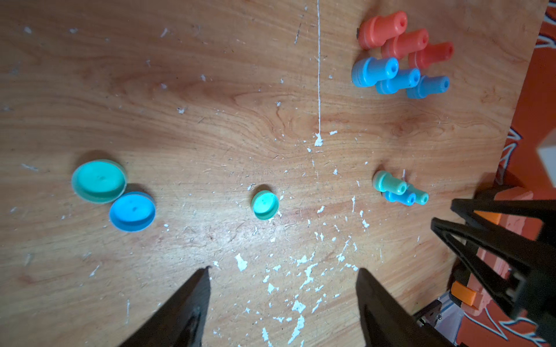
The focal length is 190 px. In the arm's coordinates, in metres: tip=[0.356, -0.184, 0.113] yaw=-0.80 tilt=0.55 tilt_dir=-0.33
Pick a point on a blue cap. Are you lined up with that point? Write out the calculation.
Blue cap: at (134, 208)
Going straight down, the gripper lands at: (231, 205)
Offset right in the picture ≈ -0.070 m
Offset up in the picture ≈ 0.012 m
Picture right, in the arm's axes = (cos(yaw), sin(yaw)) = (cos(-0.80), sin(-0.80)) = (0.697, -0.717)
Picture up, in the arm's axes = (-sin(yaw), cos(yaw)) = (0.717, 0.697)
Move = offset right × picture right + offset up × picture up = -0.070 × (0.697, -0.717) + 0.012 × (0.717, 0.697) = (-0.040, 0.059) m
New position = tip + move = (0.356, -0.184) + (-0.040, 0.059) = (0.316, -0.125) m
Distance to move = √((-0.040)² + 0.059²) = 0.071 m
Lined up (within 0.02 m)? 0.071 ≥ 0.02, so no
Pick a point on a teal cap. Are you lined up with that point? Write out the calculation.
Teal cap: at (99, 178)
Going straight down, the gripper lands at: (231, 205)
Offset right in the picture ≈ -0.085 m
Offset up in the picture ≈ 0.036 m
Picture right, in the arm's axes = (cos(yaw), sin(yaw)) = (cos(-0.80), sin(-0.80)) = (0.697, -0.717)
Picture up, in the arm's axes = (-sin(yaw), cos(yaw)) = (0.717, 0.697)
Move = offset right × picture right + offset up × picture up = -0.085 × (0.697, -0.717) + 0.036 × (0.717, 0.697) = (-0.033, 0.086) m
New position = tip + move = (0.356, -0.184) + (-0.033, 0.086) = (0.323, -0.098) m
Distance to move = √((-0.033)² + 0.086²) = 0.092 m
Lined up (within 0.02 m)? 0.092 ≥ 0.02, so no
